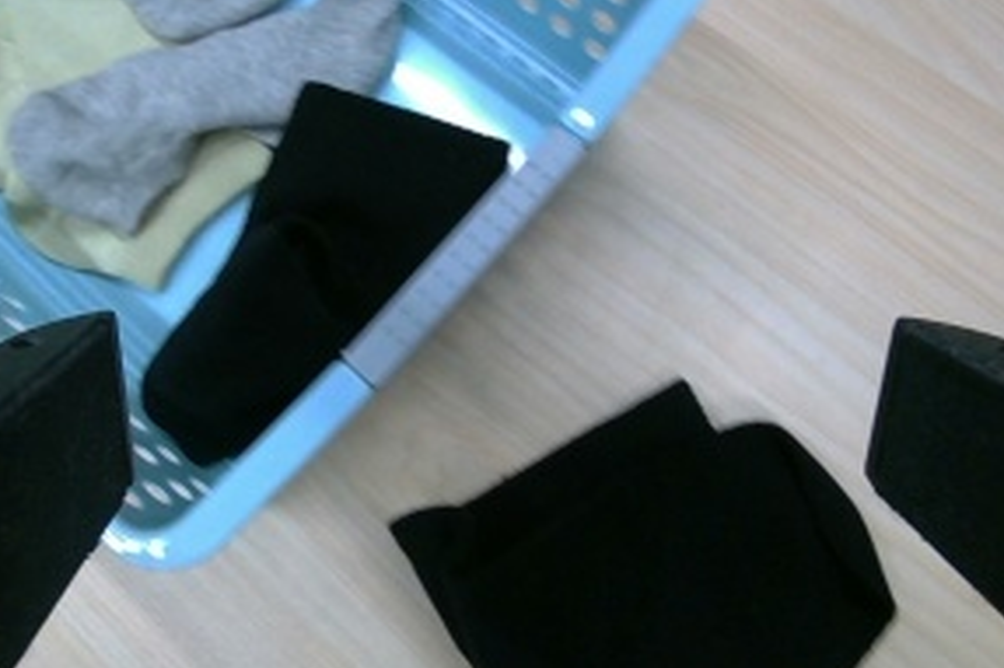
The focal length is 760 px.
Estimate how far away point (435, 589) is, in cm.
24.0
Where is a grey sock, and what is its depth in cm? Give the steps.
Position in the image: (103, 131)
Edge pixels: (29, 184), (397, 40)
Apparent size = sqrt((397 - 29)**2 + (184 - 40)**2) = 395 px
Actual size ~ 13.8 cm
Depth = focal length * actual size / apparent size = 760 * 13.8 / 395 = 26.6 cm
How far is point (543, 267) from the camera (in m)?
0.27
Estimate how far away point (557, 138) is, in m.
0.19
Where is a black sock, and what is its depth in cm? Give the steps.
Position in the image: (383, 173)
Edge pixels: (149, 415), (417, 115)
Apparent size = sqrt((417 - 149)**2 + (415 - 115)**2) = 402 px
Actual size ~ 13.1 cm
Depth = focal length * actual size / apparent size = 760 * 13.1 / 402 = 24.8 cm
